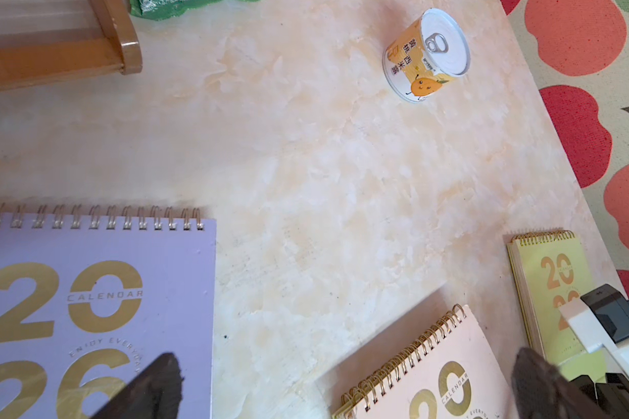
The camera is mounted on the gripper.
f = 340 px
Swiping the lilac calendar toward the gripper: right or left, from the camera's view? Return JSON. -> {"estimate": "right"}
Scanning the image from right to left, would you reach the lilac calendar after or before the gripper? Return JSON. -> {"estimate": "after"}
